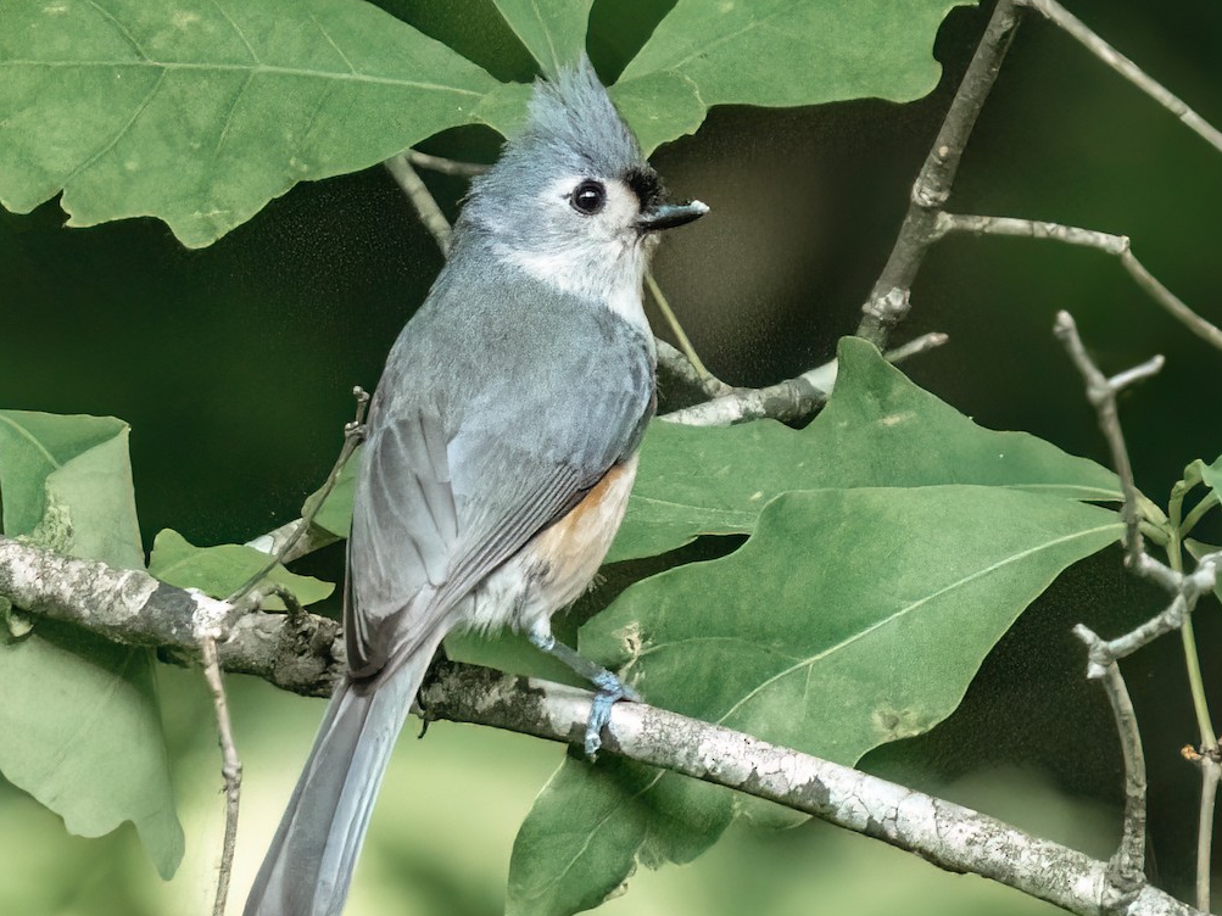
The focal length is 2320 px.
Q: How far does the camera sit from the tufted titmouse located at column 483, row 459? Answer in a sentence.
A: Its depth is about 37.9 cm.
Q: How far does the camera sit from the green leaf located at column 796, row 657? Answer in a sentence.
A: Its depth is about 34.9 cm.
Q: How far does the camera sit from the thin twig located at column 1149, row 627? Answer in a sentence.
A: Its depth is about 29.4 cm.
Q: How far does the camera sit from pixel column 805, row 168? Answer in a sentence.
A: Its depth is about 43.3 cm.
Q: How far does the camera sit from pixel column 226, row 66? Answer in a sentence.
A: Its depth is about 38.5 cm.
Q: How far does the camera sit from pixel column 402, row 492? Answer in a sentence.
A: Its depth is about 36.9 cm.
